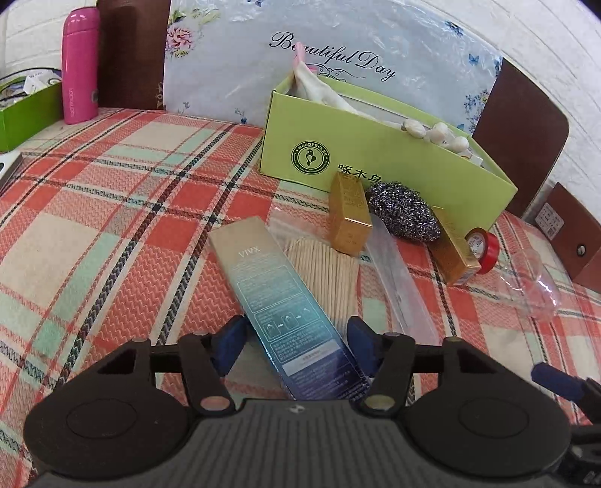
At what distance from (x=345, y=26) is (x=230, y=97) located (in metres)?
0.195

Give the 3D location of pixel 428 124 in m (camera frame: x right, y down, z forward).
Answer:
(0.195, -0.191, 0.346)

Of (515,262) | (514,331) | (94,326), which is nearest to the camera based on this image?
(94,326)

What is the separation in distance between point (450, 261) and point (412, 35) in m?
0.304

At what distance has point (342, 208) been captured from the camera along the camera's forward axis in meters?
0.212

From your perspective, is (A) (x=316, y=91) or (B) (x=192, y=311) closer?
(B) (x=192, y=311)

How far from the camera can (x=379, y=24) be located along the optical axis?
263mm

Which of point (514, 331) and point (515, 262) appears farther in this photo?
point (515, 262)

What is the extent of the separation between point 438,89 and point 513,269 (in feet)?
0.894

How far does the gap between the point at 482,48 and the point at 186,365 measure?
0.483 meters

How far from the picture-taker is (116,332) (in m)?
0.137

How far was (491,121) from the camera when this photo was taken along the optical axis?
32.8cm

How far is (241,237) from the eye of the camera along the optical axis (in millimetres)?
169

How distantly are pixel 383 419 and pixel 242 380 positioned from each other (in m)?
0.104

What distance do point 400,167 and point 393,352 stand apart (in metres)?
0.211

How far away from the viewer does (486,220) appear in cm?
27.2

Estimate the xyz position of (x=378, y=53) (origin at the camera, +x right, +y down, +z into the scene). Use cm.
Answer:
(11.0, -27.0, 29.3)

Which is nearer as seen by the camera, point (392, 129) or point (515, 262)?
point (392, 129)

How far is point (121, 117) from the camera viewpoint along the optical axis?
1.058 feet

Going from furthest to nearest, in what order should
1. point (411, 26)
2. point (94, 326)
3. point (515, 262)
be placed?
point (515, 262), point (411, 26), point (94, 326)

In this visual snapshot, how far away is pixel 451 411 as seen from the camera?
0.169ft

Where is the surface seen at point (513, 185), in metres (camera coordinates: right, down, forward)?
(0.247, -0.078, 0.239)

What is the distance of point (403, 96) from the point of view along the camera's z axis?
330 mm
